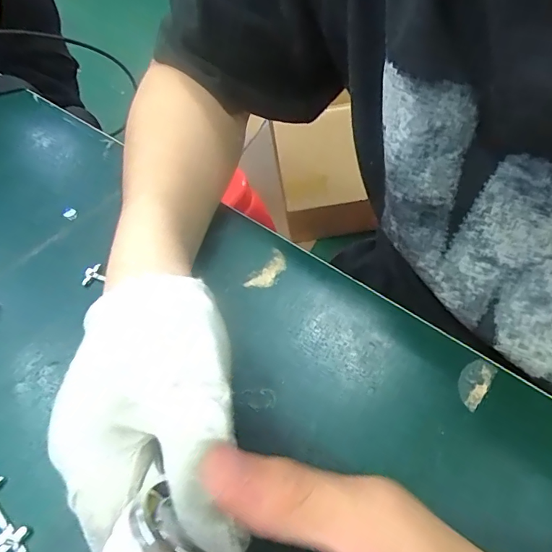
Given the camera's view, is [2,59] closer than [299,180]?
Yes

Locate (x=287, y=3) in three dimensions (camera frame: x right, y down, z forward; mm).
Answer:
(8, -175, 285)

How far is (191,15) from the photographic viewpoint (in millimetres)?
308

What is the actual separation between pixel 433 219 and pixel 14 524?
28.3 centimetres

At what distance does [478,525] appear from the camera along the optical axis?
213mm

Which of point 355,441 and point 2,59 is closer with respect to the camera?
point 355,441

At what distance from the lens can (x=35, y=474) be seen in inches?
10.11

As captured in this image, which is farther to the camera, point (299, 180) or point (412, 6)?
point (299, 180)

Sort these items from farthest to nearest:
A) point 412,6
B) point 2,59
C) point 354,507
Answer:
point 2,59 → point 412,6 → point 354,507

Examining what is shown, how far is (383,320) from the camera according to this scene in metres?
0.29

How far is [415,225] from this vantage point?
288mm

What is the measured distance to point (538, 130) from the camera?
22.6 centimetres

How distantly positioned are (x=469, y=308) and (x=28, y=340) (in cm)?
29.1

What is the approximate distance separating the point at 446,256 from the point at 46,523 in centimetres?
26.9

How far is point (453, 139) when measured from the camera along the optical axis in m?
0.25

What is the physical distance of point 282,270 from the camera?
1.038ft

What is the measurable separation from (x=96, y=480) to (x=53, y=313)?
0.604 ft

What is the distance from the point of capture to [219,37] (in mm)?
310

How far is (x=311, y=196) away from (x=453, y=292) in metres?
0.75

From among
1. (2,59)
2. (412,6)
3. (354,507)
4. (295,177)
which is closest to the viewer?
(354,507)

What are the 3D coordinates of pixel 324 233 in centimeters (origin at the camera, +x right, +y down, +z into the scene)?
(14.1, -12.2, 128.0)

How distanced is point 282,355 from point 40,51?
32.76 inches

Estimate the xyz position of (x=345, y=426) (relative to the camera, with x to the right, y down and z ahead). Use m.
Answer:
(0.039, 0.082, 0.252)
